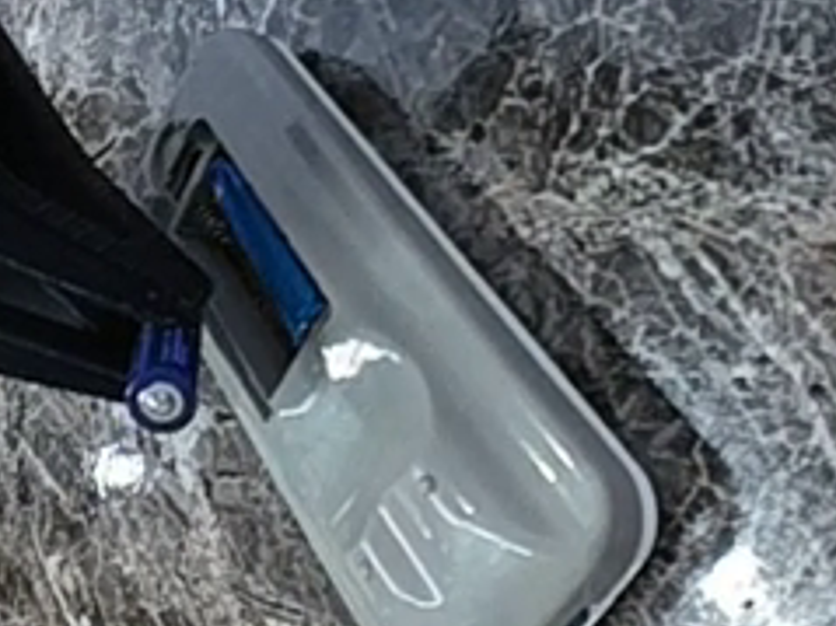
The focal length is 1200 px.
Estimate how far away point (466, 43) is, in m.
0.199
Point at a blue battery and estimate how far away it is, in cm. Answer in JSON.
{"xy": [162, 382], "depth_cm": 16.6}
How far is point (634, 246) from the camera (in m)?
0.167
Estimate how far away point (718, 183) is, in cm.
15.7
